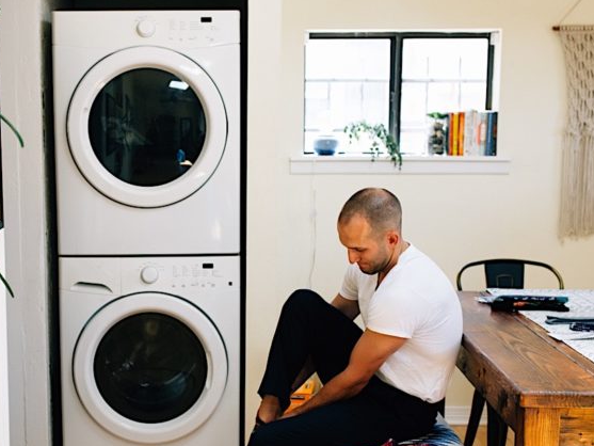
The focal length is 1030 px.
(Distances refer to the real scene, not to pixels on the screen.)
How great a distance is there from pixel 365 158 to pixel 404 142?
0.86 feet

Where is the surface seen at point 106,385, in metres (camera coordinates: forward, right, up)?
(3.78, -0.71, -0.60)

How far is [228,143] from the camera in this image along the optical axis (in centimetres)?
375

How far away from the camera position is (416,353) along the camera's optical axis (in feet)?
9.82

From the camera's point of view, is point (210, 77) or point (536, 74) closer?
point (210, 77)

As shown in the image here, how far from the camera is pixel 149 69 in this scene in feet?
12.2

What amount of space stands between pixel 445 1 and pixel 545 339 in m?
2.08

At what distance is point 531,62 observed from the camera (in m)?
4.76

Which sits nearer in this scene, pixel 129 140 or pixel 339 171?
pixel 129 140

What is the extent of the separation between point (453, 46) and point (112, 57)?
1833 millimetres

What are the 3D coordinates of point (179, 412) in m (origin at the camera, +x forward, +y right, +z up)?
(3.83, -0.44, -0.71)

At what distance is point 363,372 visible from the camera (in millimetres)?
2953

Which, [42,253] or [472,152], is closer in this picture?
[42,253]

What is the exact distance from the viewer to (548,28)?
475cm

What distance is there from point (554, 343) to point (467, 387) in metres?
1.92

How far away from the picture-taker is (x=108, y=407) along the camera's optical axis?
378cm

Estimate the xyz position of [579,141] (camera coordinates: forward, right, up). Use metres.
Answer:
(4.79, 1.26, 0.36)

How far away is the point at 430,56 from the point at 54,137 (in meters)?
1.93

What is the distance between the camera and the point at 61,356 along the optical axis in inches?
150

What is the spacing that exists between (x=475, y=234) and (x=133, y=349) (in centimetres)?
179

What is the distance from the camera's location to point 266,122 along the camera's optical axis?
3.77 metres
